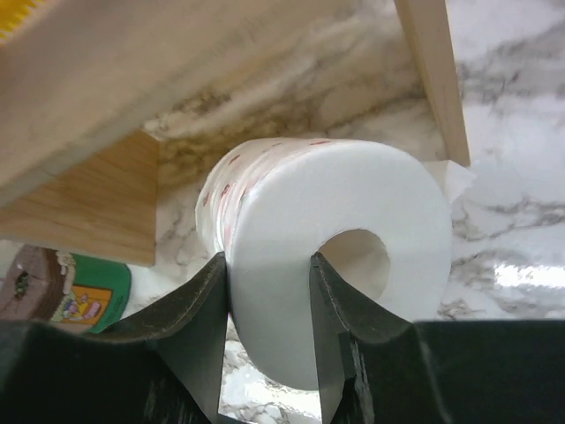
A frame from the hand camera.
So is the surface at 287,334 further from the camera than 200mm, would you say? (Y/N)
N.

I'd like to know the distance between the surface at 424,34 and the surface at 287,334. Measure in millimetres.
About 149mm, straight-line.

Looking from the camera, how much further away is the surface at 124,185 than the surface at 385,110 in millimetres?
The surface at 124,185 is 101mm farther back.

